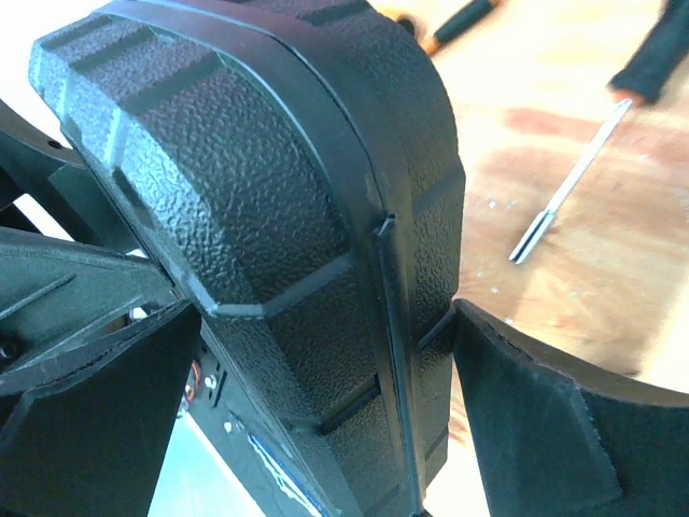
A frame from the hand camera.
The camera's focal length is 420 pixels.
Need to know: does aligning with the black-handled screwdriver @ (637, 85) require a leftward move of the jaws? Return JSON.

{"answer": false}

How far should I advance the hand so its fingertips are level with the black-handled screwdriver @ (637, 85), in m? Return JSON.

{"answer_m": 0.115}

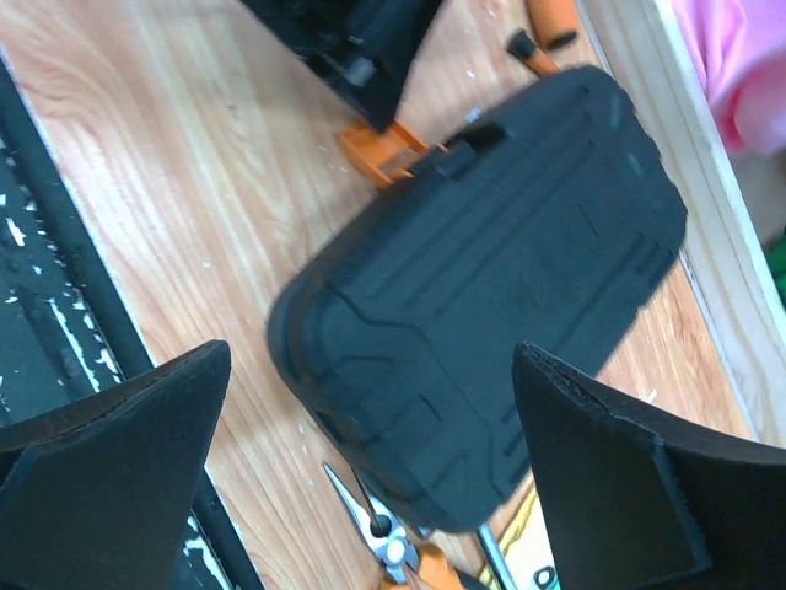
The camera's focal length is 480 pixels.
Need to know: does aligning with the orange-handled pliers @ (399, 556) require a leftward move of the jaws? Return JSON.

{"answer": false}

